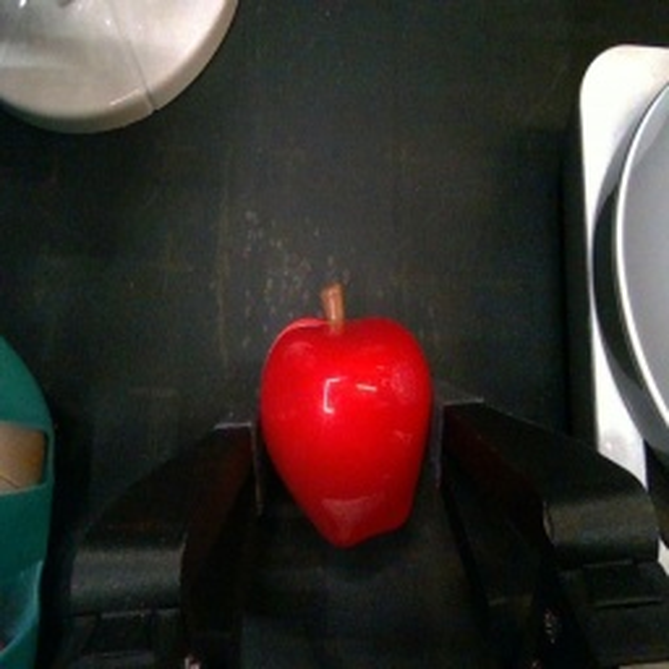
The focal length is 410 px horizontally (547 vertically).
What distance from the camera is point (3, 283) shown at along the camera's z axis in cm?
15.9

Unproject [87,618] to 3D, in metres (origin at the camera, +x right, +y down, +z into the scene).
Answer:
(-0.042, 0.036, 0.069)

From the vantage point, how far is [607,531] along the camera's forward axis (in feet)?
0.236

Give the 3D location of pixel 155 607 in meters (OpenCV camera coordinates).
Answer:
(-0.031, 0.035, 0.069)

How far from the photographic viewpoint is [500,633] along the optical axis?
0.099 m

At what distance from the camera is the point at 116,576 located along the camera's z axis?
6.9 cm

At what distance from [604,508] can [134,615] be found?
0.274 ft

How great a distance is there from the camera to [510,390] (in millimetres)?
155

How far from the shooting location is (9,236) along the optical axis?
162 millimetres

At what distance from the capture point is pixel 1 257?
0.161 metres

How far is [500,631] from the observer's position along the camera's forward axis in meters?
0.099

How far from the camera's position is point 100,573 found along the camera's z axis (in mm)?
69

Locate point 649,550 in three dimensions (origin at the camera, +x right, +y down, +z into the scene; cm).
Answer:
(5.6, 2.8, 7.2)
